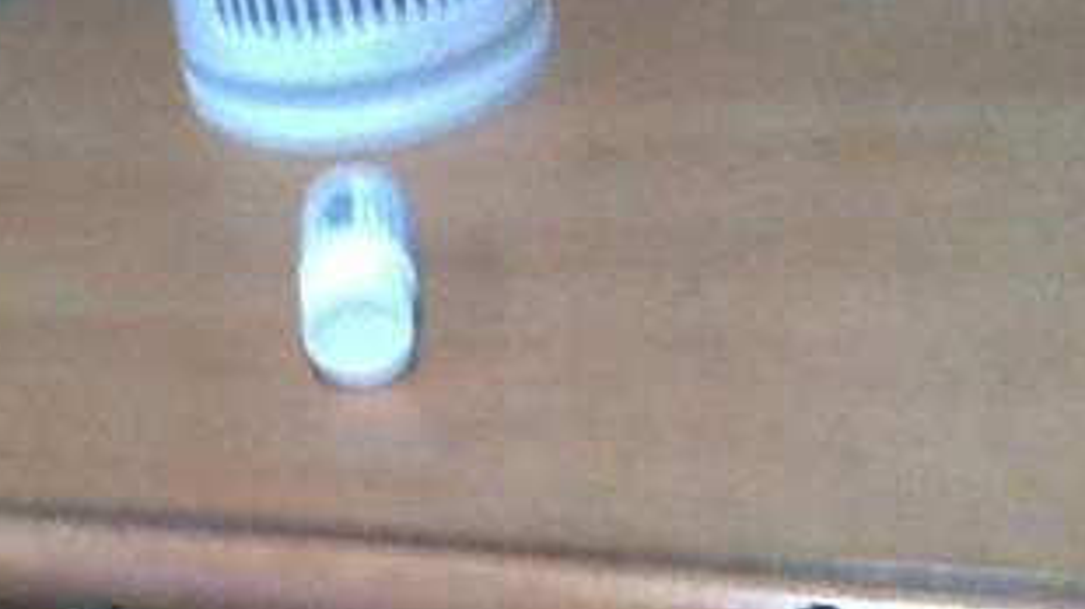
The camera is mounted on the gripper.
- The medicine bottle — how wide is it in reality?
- Around 28 mm across.
